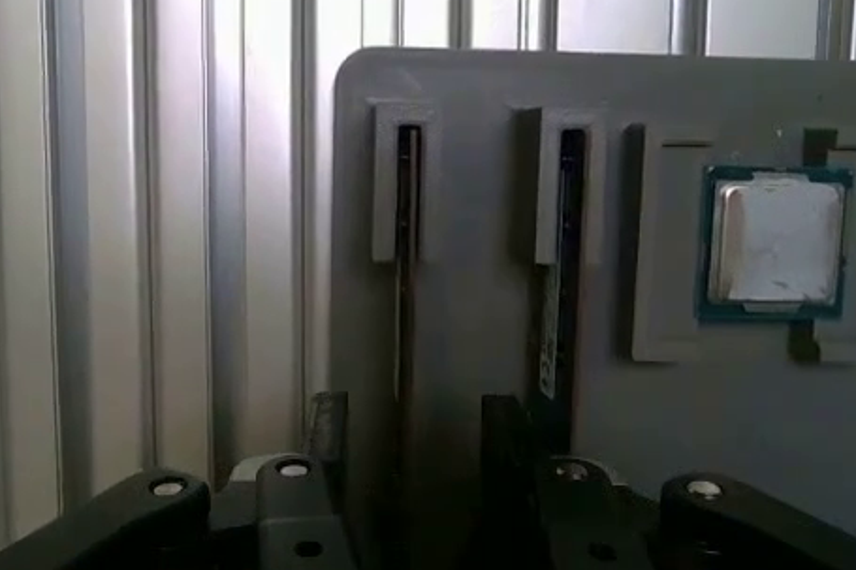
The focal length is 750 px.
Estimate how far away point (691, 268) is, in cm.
17.9
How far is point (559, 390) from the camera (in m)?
0.181
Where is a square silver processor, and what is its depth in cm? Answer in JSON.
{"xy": [777, 221], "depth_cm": 17.6}
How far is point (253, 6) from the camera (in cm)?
18.6
